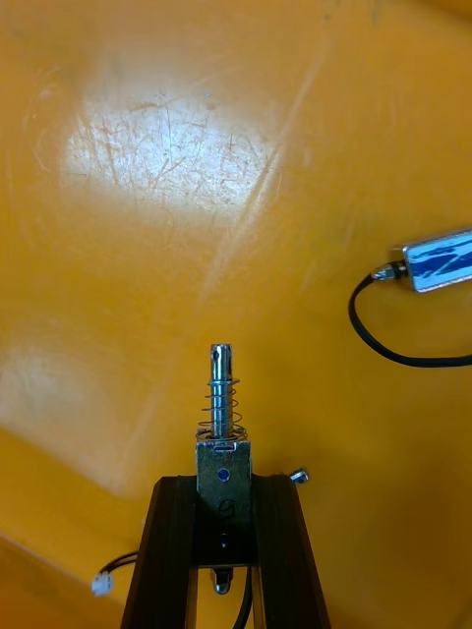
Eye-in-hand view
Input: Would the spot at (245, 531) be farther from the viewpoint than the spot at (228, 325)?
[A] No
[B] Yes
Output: A
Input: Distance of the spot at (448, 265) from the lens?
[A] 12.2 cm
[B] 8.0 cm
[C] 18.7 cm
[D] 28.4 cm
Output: A
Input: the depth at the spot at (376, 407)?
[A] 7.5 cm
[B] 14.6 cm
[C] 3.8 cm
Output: B
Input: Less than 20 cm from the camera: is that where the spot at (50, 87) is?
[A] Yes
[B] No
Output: A
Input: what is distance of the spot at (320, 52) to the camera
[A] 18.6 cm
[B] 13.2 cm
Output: B
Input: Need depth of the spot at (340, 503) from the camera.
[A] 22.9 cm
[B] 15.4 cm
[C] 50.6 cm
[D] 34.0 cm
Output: B
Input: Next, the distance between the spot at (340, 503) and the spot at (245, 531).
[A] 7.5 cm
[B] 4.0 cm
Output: A
